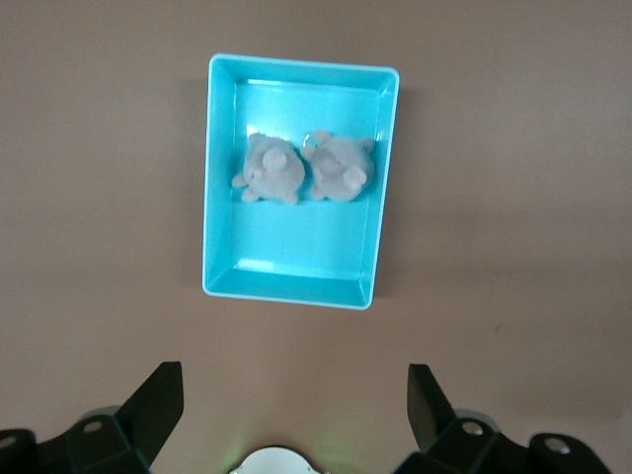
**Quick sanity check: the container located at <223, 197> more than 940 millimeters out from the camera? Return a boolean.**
false

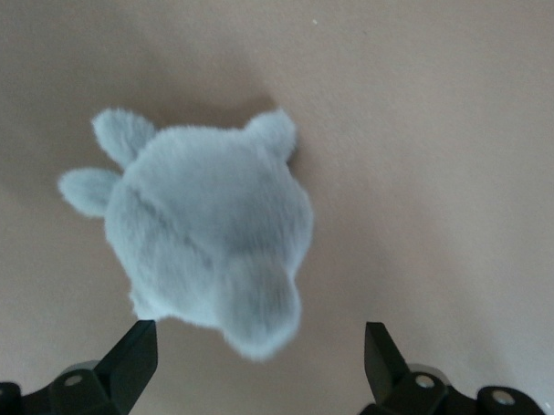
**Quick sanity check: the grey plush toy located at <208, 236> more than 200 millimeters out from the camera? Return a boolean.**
false

